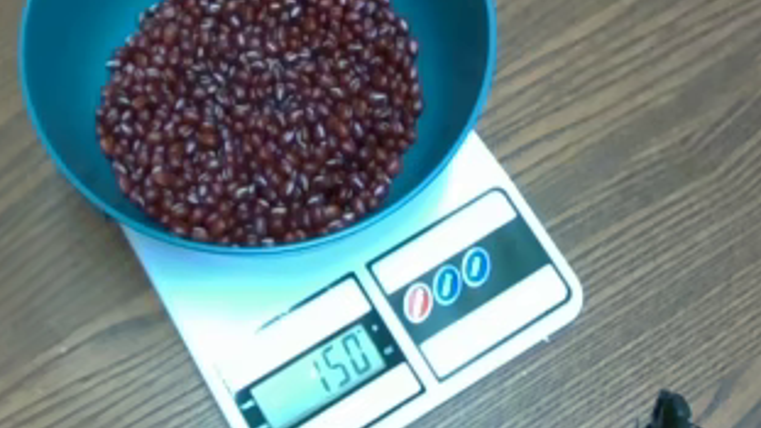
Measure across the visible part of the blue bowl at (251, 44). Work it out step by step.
True size ~ 16.9 cm
Edge pixels: (20, 44), (495, 44)
Size in pixels = 495 - 20 = 475 px
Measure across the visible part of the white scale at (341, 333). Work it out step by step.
True size ~ 15.1 cm
Edge pixels: (201, 368), (515, 187)
Size in pixels = sqrt((515 - 201)**2 + (368 - 187)**2) = 362 px
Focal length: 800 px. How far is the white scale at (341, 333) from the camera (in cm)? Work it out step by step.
Distance = focal length * true size / size in pixels = 800 * 15.1 / 362 = 33.4 cm
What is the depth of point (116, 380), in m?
0.338
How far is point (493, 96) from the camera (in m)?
0.375
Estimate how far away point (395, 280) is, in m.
0.327
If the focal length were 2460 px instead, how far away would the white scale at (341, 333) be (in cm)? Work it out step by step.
Distance = focal length * true size / size in pixels = 2460 * 15.1 / 362 = 102.6 cm
